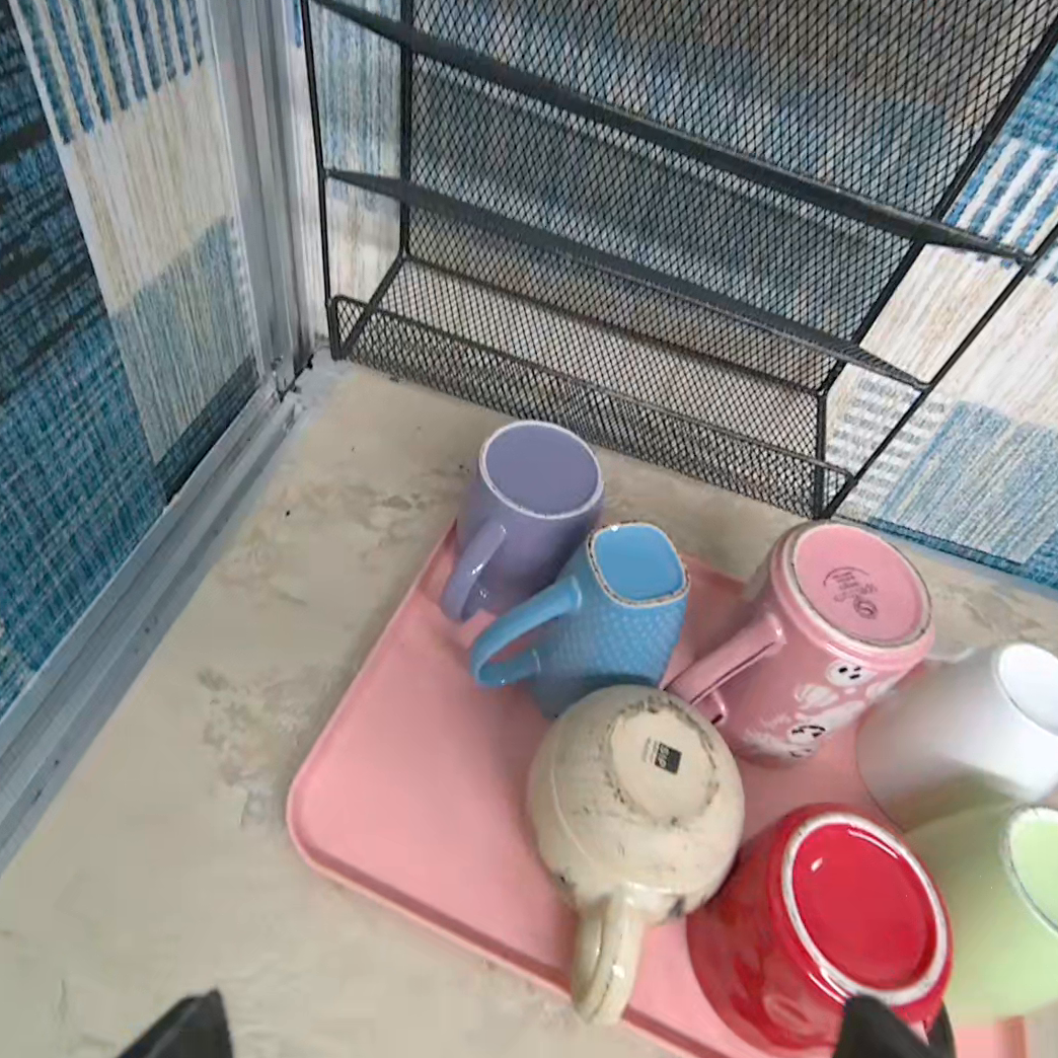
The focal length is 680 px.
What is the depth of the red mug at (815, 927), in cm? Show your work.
Physical size ≈ 11.3 cm
Opposite edges: (690, 956), (939, 900)
Size in pixels = √((939 − 690)² + (956 − 900)²) = 255 px
Depth = focal length × physical size ÷ size in pixels = 680 × 11.3 ÷ 255 = 30.1 cm
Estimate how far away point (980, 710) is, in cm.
34.2
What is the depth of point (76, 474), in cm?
39.7
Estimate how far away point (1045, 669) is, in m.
0.35
